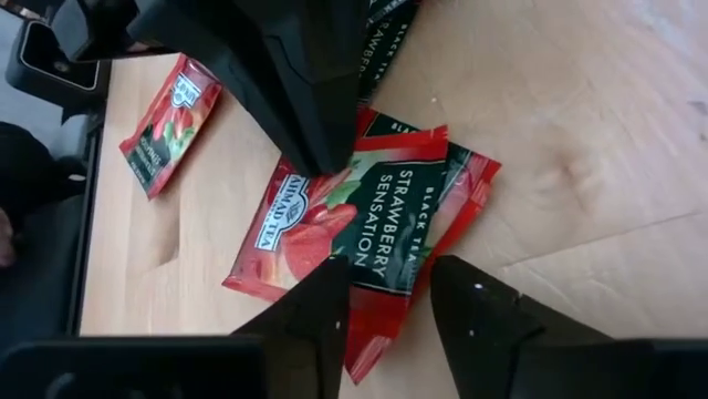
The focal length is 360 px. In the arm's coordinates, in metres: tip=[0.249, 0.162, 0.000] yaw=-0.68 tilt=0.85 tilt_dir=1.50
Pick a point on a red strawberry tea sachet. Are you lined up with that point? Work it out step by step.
Red strawberry tea sachet: pixel (170, 123)
Where the gripper would land if lowered straight down: (390, 262)
Gap right in the picture ≈ -0.135 m
Gap up in the picture ≈ 0.088 m
Picture right, in the arm's axes = (cos(yaw), sin(yaw)) = (cos(-0.68), sin(-0.68)) = (0.778, -0.629)
Picture up, in the arm's axes = (-sin(yaw), cos(yaw)) = (0.629, 0.778)
Move = gap right * picture right + gap up * picture up = -0.135 * (0.778, -0.629) + 0.088 * (0.629, 0.778) = (-0.050, 0.153) m
Target = tip + move = (0.249, 0.162) + (-0.050, 0.153) = (0.199, 0.315) m
Distance to move = sqrt((-0.050)^2 + 0.153^2) = 0.161 m
Lined up (within 0.02 m)? 0.161 >= 0.02, so no
